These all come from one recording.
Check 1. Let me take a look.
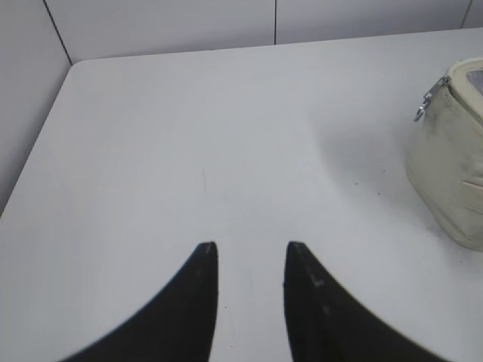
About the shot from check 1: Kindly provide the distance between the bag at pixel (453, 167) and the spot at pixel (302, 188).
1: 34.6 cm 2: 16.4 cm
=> 2
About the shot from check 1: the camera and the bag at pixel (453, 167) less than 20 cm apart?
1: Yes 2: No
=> 2
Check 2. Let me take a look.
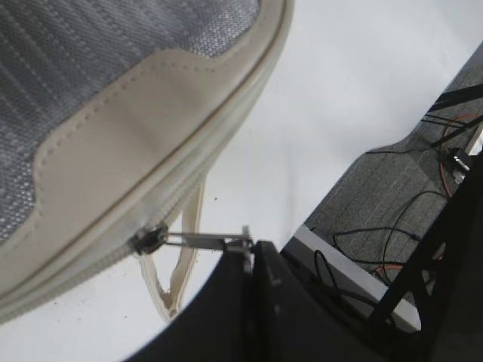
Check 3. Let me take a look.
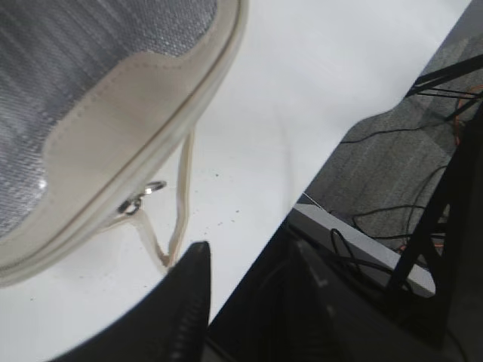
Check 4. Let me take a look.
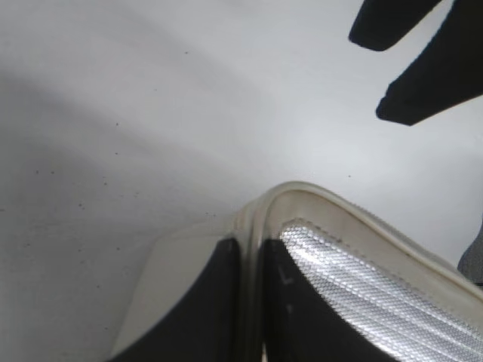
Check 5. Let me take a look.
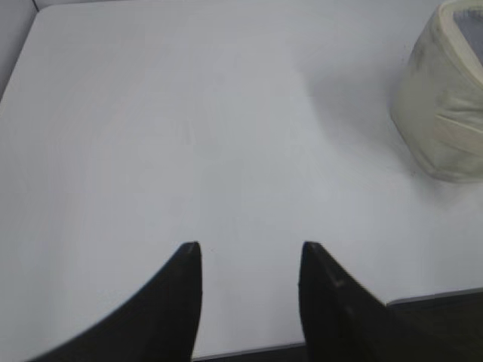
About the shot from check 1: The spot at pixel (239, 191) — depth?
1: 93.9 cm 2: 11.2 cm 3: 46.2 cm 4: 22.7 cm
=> 3
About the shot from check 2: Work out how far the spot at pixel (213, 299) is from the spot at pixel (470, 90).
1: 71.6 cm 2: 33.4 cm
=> 1
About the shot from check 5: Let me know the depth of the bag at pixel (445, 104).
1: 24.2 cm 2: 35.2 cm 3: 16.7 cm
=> 2
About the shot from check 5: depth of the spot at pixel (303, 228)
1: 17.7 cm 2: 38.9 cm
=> 2
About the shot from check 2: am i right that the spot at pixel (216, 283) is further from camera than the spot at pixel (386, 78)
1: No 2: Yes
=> 1
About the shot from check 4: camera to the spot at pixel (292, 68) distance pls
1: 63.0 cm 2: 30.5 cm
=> 2
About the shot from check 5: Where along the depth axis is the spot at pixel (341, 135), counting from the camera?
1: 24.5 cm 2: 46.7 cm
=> 2
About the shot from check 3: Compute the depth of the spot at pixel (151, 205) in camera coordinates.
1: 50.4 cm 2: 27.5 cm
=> 2
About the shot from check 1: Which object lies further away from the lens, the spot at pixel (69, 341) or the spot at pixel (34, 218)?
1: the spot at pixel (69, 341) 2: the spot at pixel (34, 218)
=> 2
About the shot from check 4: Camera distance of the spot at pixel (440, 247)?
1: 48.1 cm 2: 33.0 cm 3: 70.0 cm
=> 2
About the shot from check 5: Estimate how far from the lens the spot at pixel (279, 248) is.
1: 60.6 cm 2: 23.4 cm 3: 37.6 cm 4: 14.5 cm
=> 3
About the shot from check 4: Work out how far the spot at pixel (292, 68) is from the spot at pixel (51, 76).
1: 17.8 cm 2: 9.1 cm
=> 1
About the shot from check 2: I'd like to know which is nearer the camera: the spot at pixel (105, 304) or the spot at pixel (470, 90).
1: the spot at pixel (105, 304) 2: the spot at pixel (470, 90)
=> 1
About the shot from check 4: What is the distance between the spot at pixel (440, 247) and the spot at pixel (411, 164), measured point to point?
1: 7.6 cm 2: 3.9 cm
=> 1
